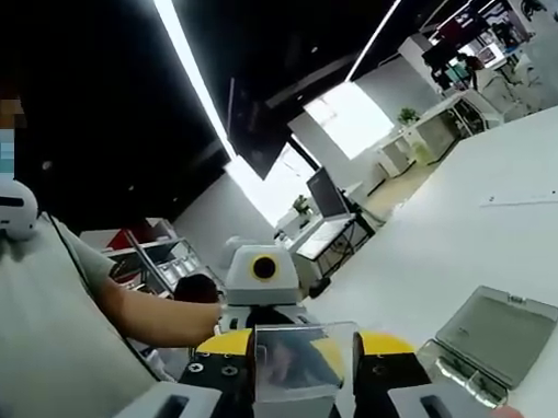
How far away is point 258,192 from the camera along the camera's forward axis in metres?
4.668

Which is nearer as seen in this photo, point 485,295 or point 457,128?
point 485,295

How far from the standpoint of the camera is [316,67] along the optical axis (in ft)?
13.086

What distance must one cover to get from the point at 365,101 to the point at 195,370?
5859 millimetres

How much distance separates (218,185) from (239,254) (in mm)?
4688

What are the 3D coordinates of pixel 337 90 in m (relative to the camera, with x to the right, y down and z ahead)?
(1.338, -2.910, 4.938)

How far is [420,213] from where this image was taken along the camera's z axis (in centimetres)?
71.0

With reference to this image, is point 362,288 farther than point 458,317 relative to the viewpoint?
Yes

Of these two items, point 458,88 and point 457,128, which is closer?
point 458,88

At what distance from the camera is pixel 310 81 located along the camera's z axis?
14.009ft

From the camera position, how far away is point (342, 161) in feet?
16.008

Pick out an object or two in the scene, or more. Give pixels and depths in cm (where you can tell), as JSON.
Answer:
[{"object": "divider", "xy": [295, 366], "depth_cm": 8.9}, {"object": "white strip", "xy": [525, 196]}]

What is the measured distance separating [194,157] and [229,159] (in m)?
0.970

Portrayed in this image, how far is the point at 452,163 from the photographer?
32.30 inches

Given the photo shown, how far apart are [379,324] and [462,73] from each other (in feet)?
13.667

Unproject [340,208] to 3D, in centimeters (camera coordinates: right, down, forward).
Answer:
(27.2, -0.4, 100.0)

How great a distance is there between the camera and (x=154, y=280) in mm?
1950

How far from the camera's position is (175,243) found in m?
3.079
